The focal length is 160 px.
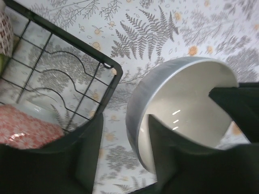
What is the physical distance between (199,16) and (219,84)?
10.12 inches

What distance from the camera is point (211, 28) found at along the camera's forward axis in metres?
0.355

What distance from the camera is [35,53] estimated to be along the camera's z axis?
0.274 m

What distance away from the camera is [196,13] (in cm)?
34.2

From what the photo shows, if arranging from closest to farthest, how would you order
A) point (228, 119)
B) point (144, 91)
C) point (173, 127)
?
point (144, 91), point (228, 119), point (173, 127)

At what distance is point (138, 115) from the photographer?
119mm

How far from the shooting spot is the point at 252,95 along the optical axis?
0.438ft

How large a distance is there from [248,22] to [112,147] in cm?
43.5

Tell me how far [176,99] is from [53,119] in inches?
6.66

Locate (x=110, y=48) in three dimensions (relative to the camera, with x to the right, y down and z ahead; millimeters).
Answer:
(-29, -95, 306)

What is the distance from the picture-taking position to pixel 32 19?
221mm

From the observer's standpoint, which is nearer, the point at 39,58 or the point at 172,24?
the point at 39,58

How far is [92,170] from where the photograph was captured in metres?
0.104

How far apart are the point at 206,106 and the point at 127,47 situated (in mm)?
195

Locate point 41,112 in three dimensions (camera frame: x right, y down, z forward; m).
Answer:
(-0.114, 0.019, 0.211)

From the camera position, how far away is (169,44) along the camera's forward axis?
33.5 cm

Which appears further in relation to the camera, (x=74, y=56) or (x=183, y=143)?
(x=74, y=56)

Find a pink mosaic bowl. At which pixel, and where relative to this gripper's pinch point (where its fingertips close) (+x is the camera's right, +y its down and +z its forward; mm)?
[24,129], offset (-117, 18, 34)
